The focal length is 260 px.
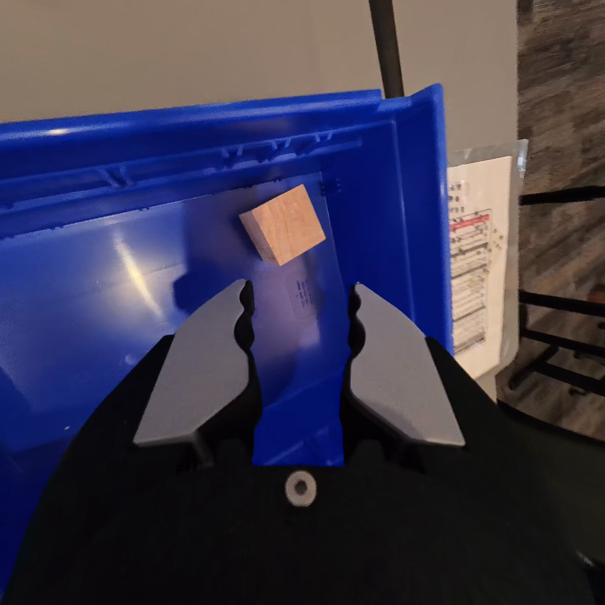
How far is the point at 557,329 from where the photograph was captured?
2002mm

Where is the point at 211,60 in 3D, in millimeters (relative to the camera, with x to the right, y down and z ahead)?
(-57, -153, 169)

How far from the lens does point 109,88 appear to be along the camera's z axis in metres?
0.153

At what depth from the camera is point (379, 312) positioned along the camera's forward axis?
104 mm

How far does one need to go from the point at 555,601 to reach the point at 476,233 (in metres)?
0.339

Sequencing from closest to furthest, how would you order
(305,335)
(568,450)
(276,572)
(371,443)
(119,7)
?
(276,572) < (371,443) < (119,7) < (305,335) < (568,450)

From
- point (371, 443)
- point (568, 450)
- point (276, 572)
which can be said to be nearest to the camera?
point (276, 572)

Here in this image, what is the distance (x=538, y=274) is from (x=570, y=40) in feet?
4.016

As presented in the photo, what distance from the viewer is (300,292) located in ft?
0.749

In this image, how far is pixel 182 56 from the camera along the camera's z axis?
0.534 feet

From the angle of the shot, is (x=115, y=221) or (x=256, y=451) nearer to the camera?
(x=115, y=221)

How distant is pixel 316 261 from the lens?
0.228m

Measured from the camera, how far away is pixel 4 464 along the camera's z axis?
0.166m

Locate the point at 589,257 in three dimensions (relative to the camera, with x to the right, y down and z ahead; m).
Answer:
(2.128, -0.335, 1.945)

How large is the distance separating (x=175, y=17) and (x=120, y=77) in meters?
0.049

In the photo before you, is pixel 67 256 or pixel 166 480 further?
pixel 67 256

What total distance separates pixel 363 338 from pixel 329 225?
15.6cm

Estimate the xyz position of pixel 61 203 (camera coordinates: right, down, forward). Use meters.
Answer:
(-0.109, -0.045, 0.121)

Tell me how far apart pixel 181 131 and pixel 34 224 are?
0.113 metres

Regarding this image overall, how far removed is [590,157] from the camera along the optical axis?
65.70 inches

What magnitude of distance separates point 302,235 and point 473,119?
0.787 feet

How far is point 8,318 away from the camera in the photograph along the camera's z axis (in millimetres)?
154

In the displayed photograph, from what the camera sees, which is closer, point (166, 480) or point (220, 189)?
point (166, 480)
